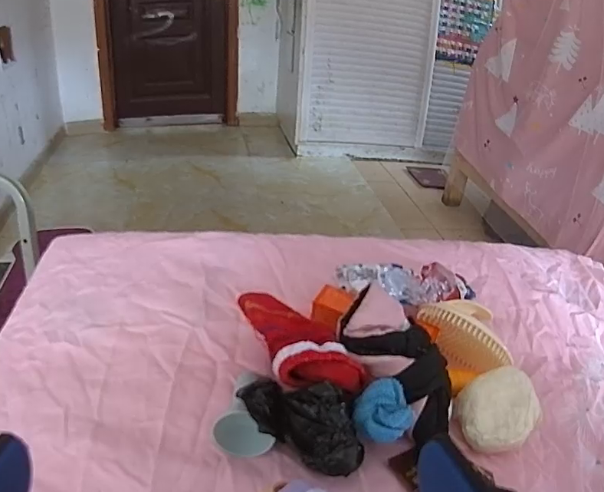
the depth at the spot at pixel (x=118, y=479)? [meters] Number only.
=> 0.21
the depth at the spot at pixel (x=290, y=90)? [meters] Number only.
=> 2.67
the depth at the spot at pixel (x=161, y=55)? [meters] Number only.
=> 2.78
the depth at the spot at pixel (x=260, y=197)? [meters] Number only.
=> 2.19
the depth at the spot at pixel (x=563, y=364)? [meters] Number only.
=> 0.32
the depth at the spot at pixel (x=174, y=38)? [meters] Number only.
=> 2.75
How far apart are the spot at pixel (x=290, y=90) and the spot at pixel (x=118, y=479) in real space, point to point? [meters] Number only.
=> 2.67
